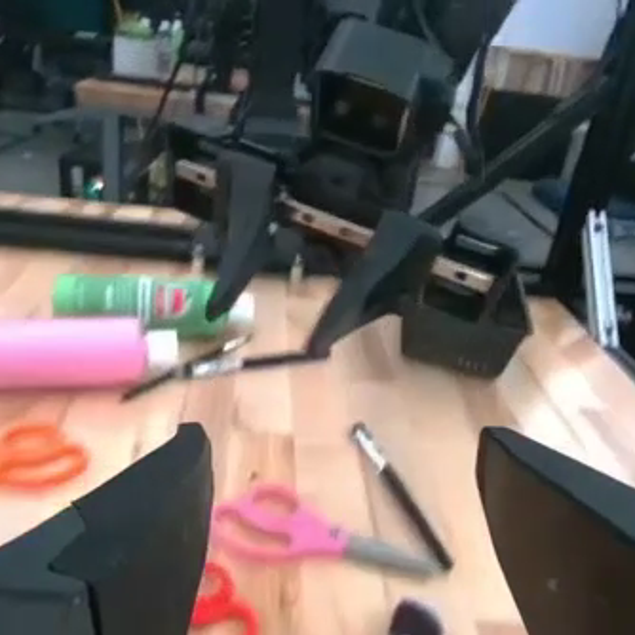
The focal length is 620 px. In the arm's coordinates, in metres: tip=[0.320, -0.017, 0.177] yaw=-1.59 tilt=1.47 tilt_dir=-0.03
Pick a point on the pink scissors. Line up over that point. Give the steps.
Pink scissors: at (293, 525)
Where the gripper would land: below the picture
Gap right in the picture ≈ 0.004 m
Gap up in the picture ≈ 0.179 m
Picture right, in the arm's axes = (cos(yaw), sin(yaw)) = (cos(-1.59), sin(-1.59)) = (-0.019, -1.000)
Picture up, in the arm's axes = (-sin(yaw), cos(yaw)) = (1.000, -0.019)
Move = gap right × picture right + gap up × picture up = 0.004 × (-0.019, -1.000) + 0.179 × (1.000, -0.019) = (0.179, -0.007) m
Target = tip + move = (0.320, -0.017) + (0.179, -0.007) = (0.499, -0.024) m
Length of the move = √(0.179² + (-0.007)²) = 0.179 m
Already lined up (within 0.02 m)? 0.179 ≥ 0.02, so no
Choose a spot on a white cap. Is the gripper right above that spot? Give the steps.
White cap: at (158, 339)
Where the gripper would land: below the picture
Gap right in the picture ≈ -0.103 m
Gap up in the picture ≈ 0.325 m
Picture right, in the arm's axes = (cos(yaw), sin(yaw)) = (cos(-1.59), sin(-1.59)) = (-0.019, -1.000)
Picture up, in the arm's axes = (-sin(yaw), cos(yaw)) = (1.000, -0.019)
Move = gap right × picture right + gap up × picture up = -0.103 × (-0.019, -1.000) + 0.325 × (1.000, -0.019) = (0.327, 0.097) m
Target = tip + move = (0.320, -0.017) + (0.327, 0.097) = (0.647, 0.080) m
Length of the move = √(0.327² + 0.097²) = 0.341 m
Lined up (within 0.02 m)? 0.341 ≥ 0.02, so no
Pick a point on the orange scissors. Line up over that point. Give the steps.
Orange scissors: at (33, 457)
Where the gripper would land: below the picture
Gap right in the picture ≈ -0.155 m
Gap up in the picture ≈ 0.213 m
Picture right, in the arm's axes = (cos(yaw), sin(yaw)) = (cos(-1.59), sin(-1.59)) = (-0.019, -1.000)
Picture up, in the arm's axes = (-sin(yaw), cos(yaw)) = (1.000, -0.019)
Move = gap right × picture right + gap up × picture up = -0.155 × (-0.019, -1.000) + 0.213 × (1.000, -0.019) = (0.216, 0.151) m
Target = tip + move = (0.320, -0.017) + (0.216, 0.151) = (0.536, 0.134) m
Length of the move = √(0.216² + 0.151²) = 0.264 m
Already lined up (within 0.02 m)? 0.264 ≥ 0.02, so no
